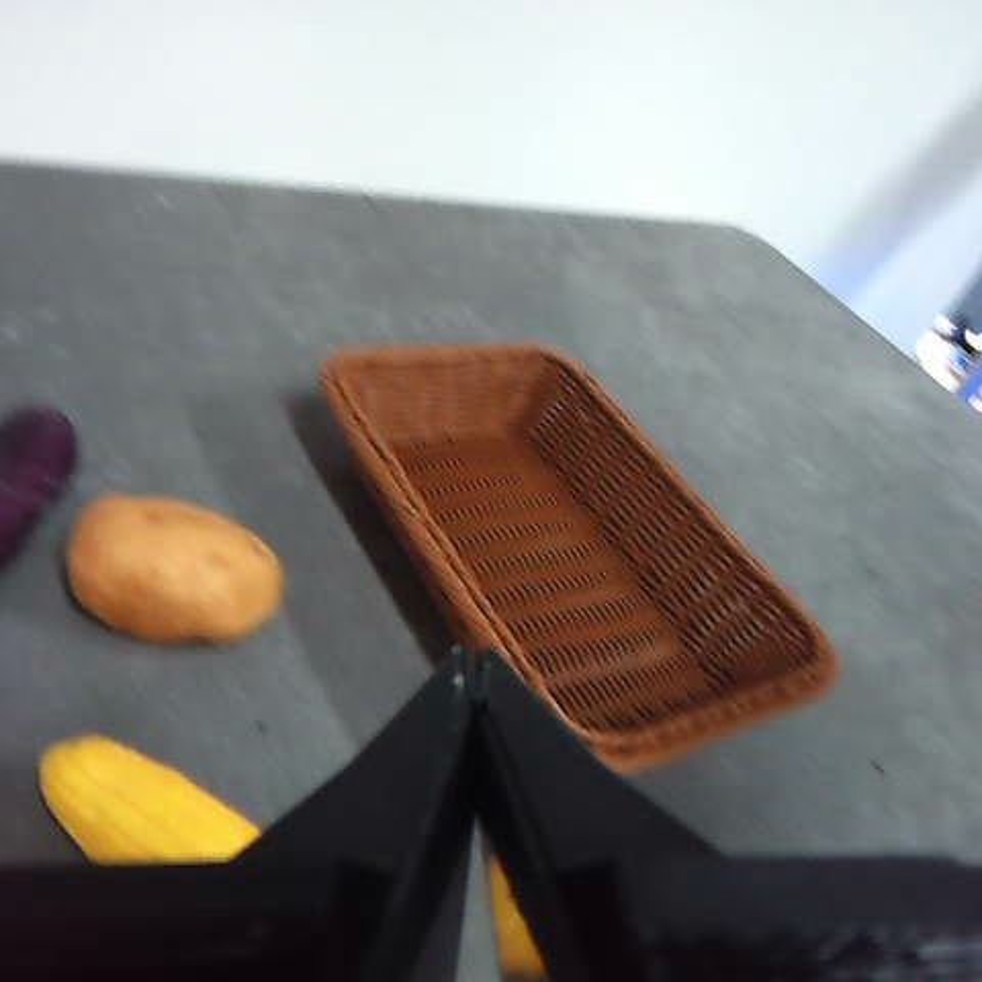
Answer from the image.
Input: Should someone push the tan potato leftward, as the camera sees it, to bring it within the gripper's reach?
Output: no
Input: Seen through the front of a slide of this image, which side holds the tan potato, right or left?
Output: left
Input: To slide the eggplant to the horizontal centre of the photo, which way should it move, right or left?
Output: right
